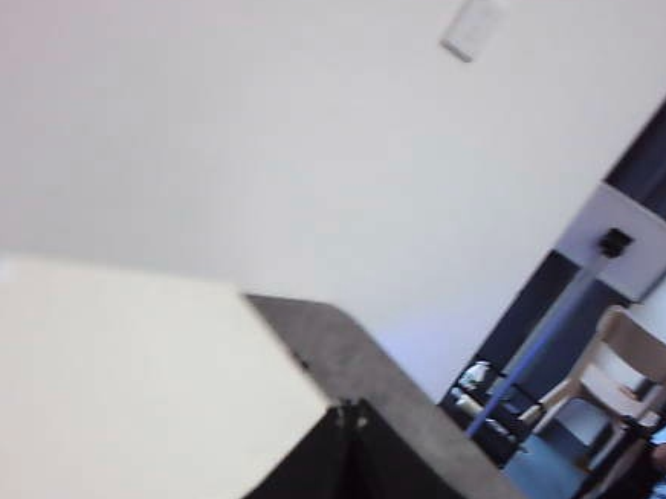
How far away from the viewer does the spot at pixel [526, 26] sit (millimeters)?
About 1073 mm.

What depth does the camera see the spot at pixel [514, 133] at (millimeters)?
About 1225 mm.

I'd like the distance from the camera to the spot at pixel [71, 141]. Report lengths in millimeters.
About 751 mm.

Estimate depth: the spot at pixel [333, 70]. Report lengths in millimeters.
About 907 mm.

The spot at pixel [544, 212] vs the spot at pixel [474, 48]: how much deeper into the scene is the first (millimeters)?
About 421 mm.

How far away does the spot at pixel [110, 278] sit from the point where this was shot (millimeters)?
About 477 mm.

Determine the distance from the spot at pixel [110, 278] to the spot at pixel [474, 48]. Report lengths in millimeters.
About 737 mm.

